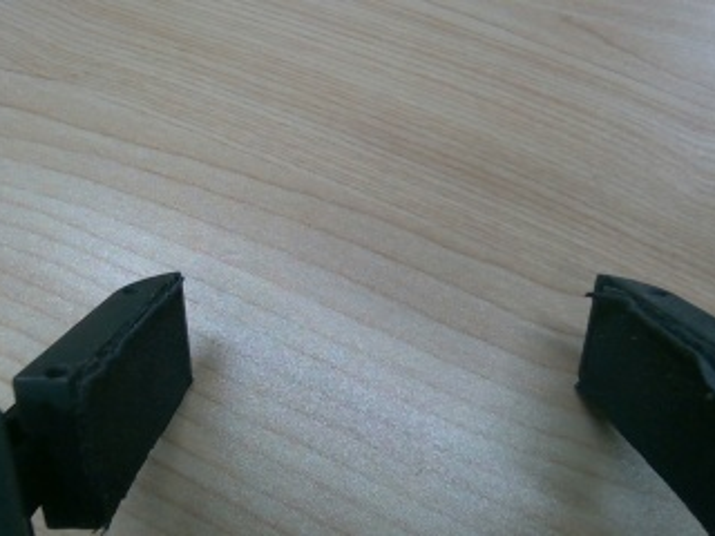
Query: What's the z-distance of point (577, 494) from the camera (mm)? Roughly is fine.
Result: 91 millimeters
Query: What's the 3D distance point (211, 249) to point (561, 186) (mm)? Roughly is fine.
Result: 88 millimeters
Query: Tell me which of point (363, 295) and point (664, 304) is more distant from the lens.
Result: Point (363, 295)
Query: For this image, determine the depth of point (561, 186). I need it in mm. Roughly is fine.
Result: 124 millimeters
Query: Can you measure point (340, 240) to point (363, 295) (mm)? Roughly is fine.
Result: 15 millimeters
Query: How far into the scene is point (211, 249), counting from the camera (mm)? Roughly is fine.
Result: 113 millimeters
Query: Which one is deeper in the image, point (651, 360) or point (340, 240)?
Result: Point (340, 240)
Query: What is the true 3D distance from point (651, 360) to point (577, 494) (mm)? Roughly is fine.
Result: 36 millimeters
